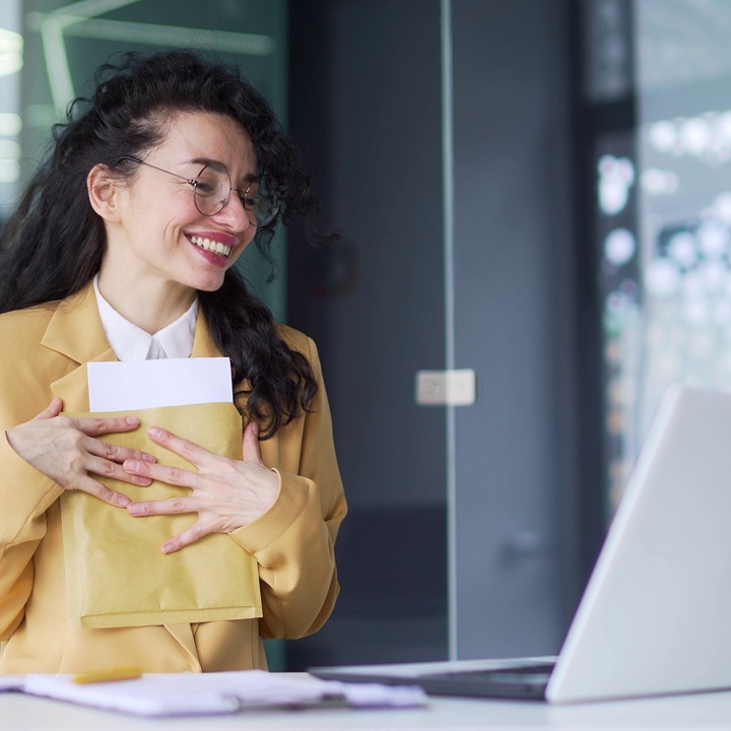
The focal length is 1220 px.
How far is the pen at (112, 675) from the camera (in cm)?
101.2
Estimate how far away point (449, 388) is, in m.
3.270
